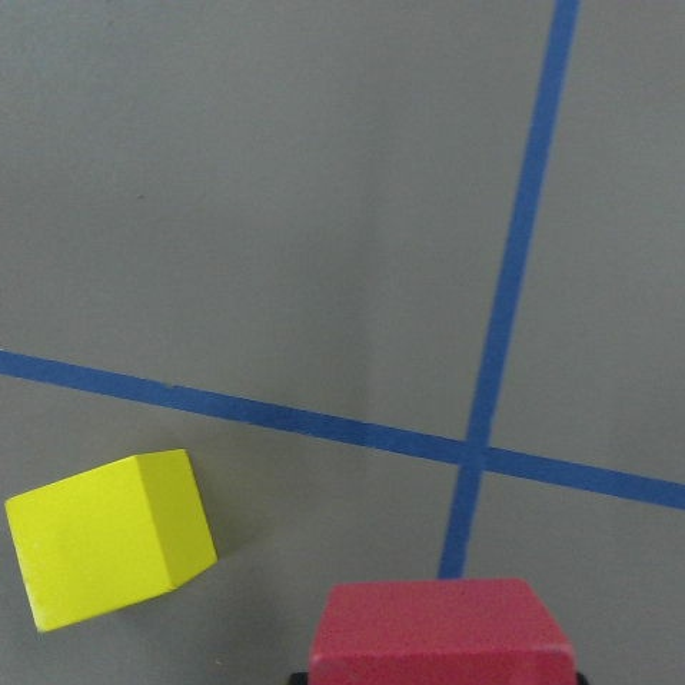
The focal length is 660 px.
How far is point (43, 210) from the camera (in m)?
0.284
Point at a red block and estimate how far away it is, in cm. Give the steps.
Location: (451, 632)
Edge pixels: (316, 632), (562, 632)
Size in the image = 562 - 316 = 246 px
Real size ~ 5.0 cm
Distance from the camera = focal length * real size / size in the image = 660 * 5.0 / 246 = 13.4 cm
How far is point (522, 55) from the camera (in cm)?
27.6
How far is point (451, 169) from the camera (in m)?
0.275
